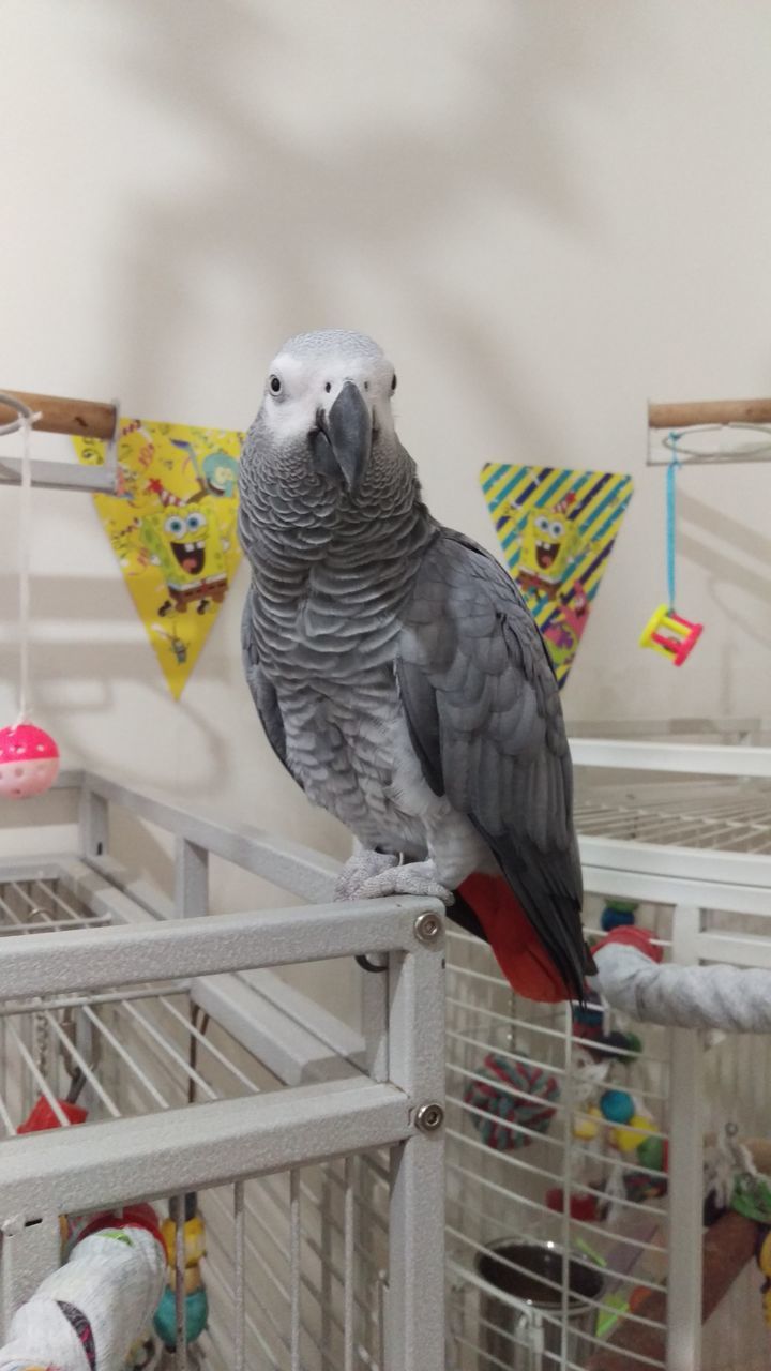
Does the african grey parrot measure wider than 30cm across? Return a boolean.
false
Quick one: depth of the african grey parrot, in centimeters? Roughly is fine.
56
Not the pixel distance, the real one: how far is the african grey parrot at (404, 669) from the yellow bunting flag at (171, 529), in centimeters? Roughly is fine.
42
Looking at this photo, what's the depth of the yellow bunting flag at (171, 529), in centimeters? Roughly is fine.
93
